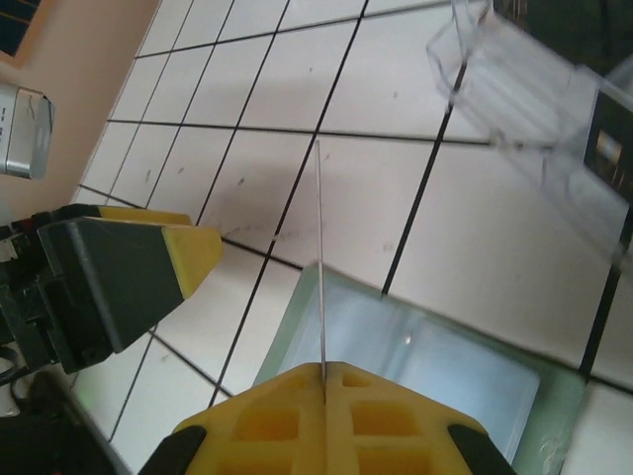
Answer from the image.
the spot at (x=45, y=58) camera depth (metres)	0.539
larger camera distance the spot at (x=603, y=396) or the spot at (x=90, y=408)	spot at (x=90, y=408)
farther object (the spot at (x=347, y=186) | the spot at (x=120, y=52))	spot at (x=120, y=52)
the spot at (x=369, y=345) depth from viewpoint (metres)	0.215
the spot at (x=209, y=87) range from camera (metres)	0.411
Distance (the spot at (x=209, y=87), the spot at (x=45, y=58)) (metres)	0.309
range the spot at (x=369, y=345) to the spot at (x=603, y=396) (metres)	0.105
